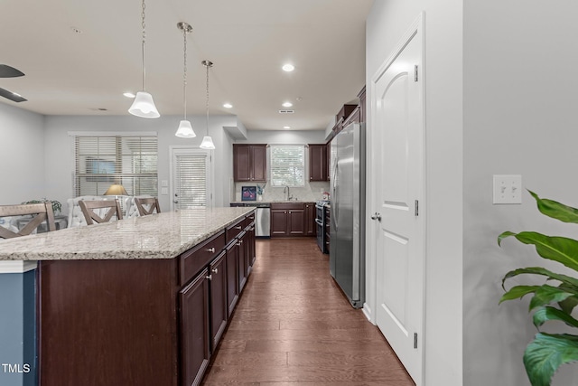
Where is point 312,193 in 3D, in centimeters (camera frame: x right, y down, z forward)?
(63, 0, 682)

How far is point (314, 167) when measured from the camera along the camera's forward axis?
6.66 meters

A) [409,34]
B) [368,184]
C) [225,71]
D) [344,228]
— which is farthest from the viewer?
[225,71]

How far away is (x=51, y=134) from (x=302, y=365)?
6.65 m

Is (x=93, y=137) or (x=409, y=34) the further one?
(x=93, y=137)

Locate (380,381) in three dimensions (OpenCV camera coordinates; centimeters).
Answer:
(55, 112, 154)

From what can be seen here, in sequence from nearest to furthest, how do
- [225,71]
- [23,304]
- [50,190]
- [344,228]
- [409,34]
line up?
[23,304] → [409,34] → [344,228] → [225,71] → [50,190]

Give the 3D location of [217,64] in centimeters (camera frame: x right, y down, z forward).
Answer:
(-92, -164, 329)

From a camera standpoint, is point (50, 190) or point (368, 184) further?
point (50, 190)

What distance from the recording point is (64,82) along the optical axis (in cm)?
377

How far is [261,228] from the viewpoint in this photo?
6.13 m

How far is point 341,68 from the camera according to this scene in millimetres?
3381

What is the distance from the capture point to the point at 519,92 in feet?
3.56

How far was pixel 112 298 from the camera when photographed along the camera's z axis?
106 centimetres

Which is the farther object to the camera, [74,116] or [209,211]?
[74,116]

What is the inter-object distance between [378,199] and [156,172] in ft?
16.2

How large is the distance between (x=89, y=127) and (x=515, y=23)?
677 cm

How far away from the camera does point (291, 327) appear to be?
7.01ft

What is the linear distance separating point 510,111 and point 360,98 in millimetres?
1842

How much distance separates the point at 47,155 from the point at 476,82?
7223 millimetres

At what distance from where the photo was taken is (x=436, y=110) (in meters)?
1.26

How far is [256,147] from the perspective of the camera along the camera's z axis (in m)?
6.63

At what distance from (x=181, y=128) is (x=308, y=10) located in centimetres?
179
